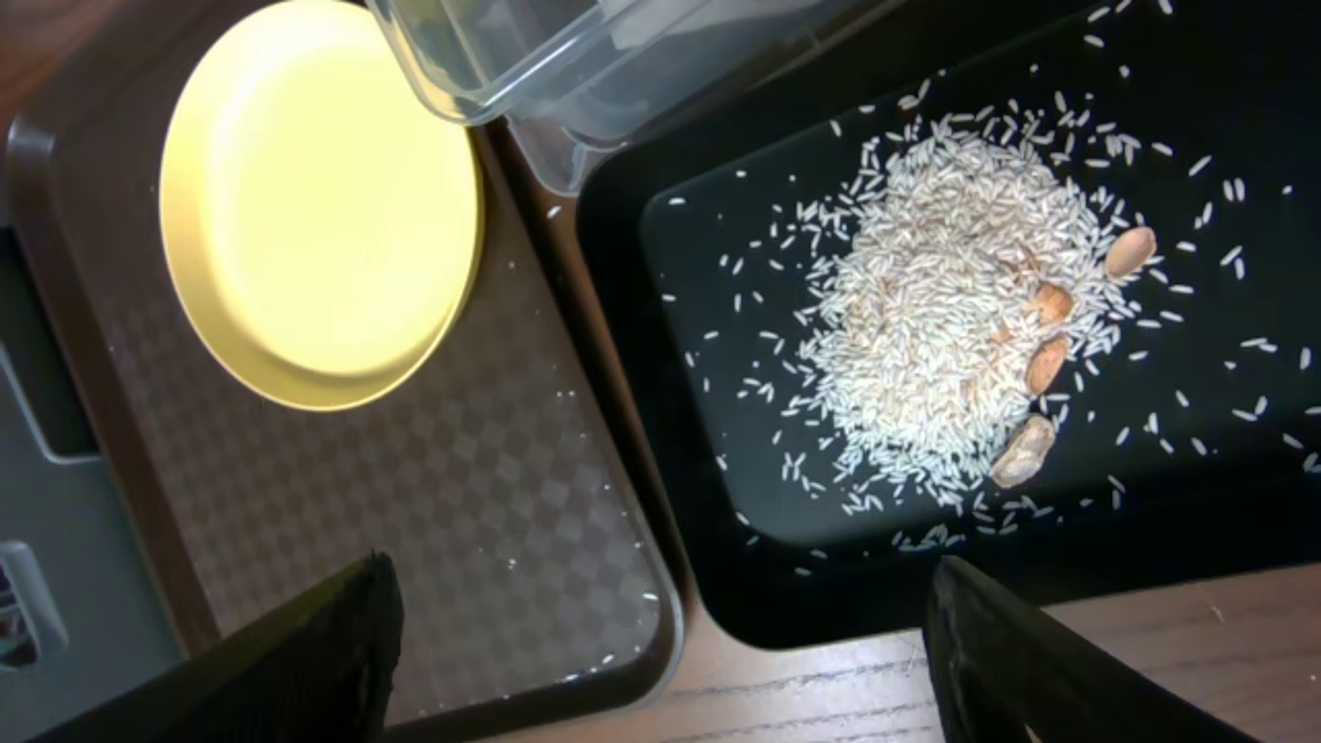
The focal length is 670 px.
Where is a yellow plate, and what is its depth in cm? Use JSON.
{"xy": [323, 186], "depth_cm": 32.1}
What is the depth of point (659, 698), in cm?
29.8
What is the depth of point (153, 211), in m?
0.36
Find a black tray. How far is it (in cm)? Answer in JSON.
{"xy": [1218, 95], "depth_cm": 20.9}
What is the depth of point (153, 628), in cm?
37.5
